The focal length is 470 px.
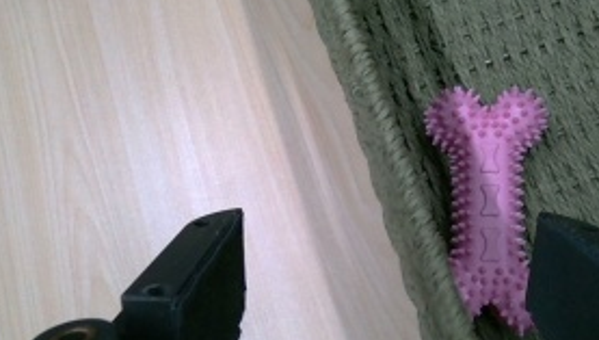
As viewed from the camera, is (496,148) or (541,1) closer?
(496,148)

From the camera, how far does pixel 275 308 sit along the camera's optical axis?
0.821ft

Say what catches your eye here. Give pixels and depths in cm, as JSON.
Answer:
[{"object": "pink spiky bone-shaped toy", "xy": [487, 206], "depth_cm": 20.9}]

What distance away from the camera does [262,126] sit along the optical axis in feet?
0.917

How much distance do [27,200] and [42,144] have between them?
0.119 ft

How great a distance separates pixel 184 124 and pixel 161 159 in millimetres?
25

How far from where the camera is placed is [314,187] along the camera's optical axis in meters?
0.262

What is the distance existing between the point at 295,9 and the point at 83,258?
194mm

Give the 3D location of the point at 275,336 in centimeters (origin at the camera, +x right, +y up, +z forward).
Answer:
(-1.2, -8.9, 24.6)

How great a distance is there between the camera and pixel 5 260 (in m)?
0.294

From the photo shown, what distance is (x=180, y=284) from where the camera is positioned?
2.82 inches

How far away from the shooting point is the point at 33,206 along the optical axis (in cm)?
30.0

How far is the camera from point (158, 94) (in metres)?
0.301

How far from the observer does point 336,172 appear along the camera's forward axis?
0.859 ft

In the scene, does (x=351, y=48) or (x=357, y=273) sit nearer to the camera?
(x=351, y=48)

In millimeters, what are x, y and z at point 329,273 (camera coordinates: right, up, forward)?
(16, -56, 248)

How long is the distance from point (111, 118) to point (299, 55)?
12.3cm
